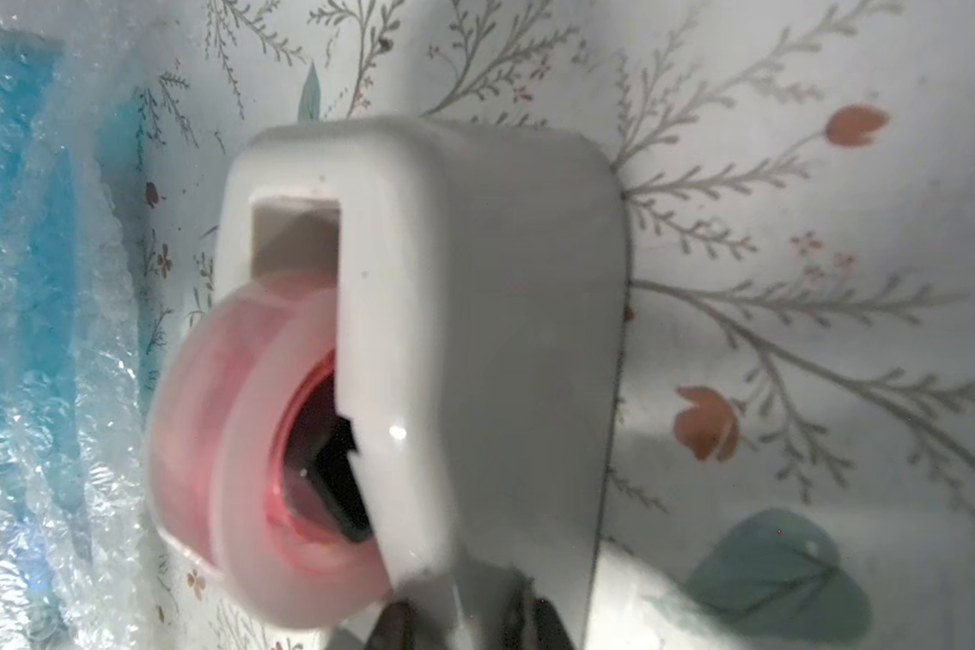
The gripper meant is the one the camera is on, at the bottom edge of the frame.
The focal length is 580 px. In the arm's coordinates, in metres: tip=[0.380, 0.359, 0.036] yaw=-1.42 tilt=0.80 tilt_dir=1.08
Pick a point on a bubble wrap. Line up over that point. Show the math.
Bubble wrap: pixel (45, 18)
Where the gripper would land: (480, 634)
Gap right in the image ≈ -0.183 m
Gap up in the image ≈ 0.138 m
Image right, in the arm's axes = (cos(yaw), sin(yaw)) = (cos(-1.42), sin(-1.42)) = (0.150, -0.989)
Image up, in the arm's axes = (-sin(yaw), cos(yaw)) = (0.989, 0.150)
Move = gap right × image right + gap up × image up = -0.183 × (0.150, -0.989) + 0.138 × (0.989, 0.150) = (0.109, 0.202) m
Goal = tip + move = (0.380, 0.359) + (0.109, 0.202) = (0.489, 0.561) m
Distance to move = √(0.109² + 0.202²) = 0.230 m
Lined up before the move (within 0.02 m)? 0.230 ≥ 0.02, so no
